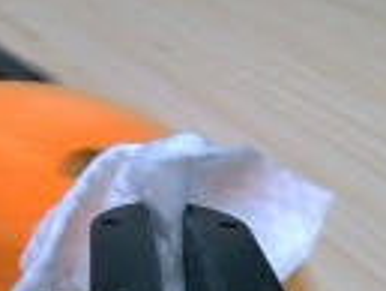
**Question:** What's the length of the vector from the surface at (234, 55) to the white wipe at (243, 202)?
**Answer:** 29.4 centimetres.

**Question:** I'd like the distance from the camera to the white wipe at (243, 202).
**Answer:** 12.2 centimetres.

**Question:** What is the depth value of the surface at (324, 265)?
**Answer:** 26.6 centimetres.

